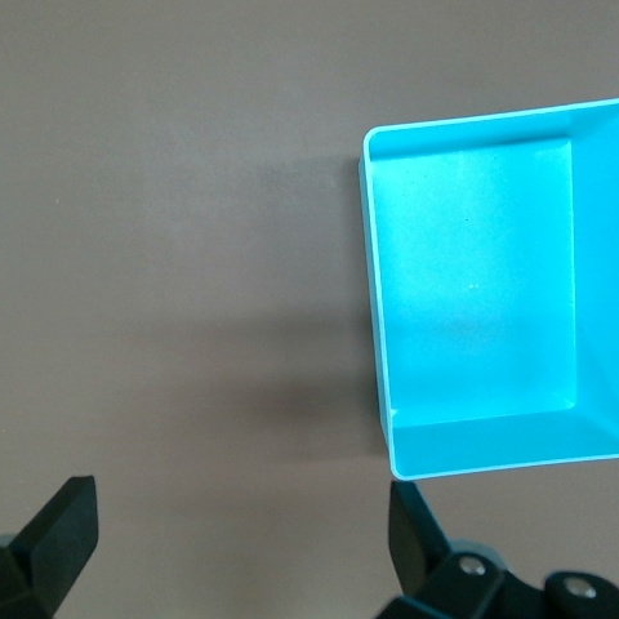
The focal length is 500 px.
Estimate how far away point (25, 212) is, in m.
0.529
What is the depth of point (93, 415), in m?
0.562
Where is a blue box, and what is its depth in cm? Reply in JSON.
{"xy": [507, 219], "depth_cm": 52.5}
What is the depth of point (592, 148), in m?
0.480
